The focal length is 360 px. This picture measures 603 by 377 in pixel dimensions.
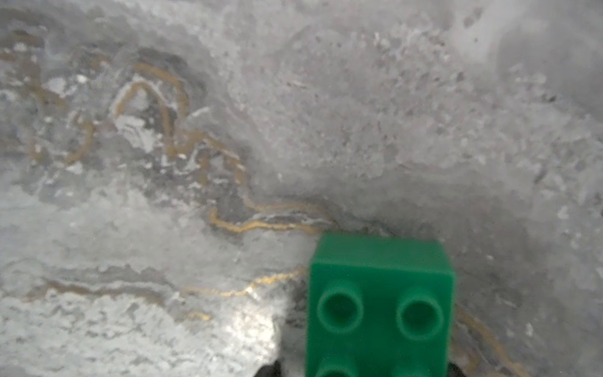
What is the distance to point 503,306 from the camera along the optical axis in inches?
3.46

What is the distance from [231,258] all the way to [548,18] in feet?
0.321

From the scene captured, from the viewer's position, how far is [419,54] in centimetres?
8.3

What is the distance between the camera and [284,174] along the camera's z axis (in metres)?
0.095

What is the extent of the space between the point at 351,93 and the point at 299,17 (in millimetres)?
21

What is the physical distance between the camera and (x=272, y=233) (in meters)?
0.098

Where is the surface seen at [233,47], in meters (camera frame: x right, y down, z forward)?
(-0.016, -0.033, 0.092)

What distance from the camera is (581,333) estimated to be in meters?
0.085

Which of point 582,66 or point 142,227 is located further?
point 142,227

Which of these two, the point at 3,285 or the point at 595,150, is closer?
the point at 595,150

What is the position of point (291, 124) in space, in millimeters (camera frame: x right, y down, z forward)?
(-2, -15, 92)

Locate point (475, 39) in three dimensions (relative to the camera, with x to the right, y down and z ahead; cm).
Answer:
(4.2, -3.4, 8.0)

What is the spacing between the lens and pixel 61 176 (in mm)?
108

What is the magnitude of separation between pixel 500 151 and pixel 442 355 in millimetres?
48

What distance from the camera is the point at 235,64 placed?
0.093 m

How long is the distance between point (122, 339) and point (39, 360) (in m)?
0.027

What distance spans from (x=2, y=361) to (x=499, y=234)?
5.76 inches

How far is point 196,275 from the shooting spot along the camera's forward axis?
105 millimetres

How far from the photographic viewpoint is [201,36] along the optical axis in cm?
9.4

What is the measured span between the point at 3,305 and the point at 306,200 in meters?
0.092

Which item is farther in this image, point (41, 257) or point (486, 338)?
point (41, 257)
